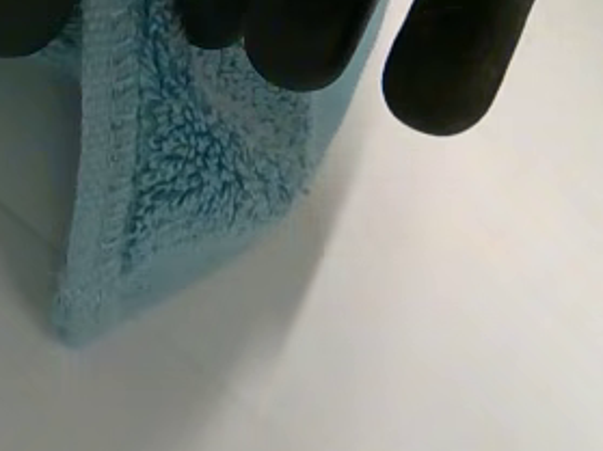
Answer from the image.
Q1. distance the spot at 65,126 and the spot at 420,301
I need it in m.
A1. 0.085m

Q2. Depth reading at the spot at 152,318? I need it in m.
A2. 0.143m

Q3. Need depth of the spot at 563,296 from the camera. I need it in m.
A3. 0.230m

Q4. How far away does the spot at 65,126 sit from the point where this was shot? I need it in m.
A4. 0.156m

